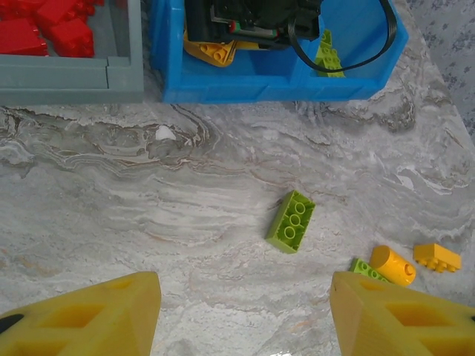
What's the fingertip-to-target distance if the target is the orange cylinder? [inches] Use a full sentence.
Measured from the fingertips, the orange cylinder is 12.3 inches away.

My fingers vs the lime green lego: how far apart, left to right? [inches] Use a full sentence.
The arm's lateral step to align the jaws with the lime green lego is 2.1 inches to the right.

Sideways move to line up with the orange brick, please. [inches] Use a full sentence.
The left/right displacement of the orange brick relative to the tool tip is 9.7 inches to the right.

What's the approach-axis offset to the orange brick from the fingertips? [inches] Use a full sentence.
Ignoring sideways offset, the orange brick is ahead of the fingertips along the gripper's pointing direction by 8.8 inches.

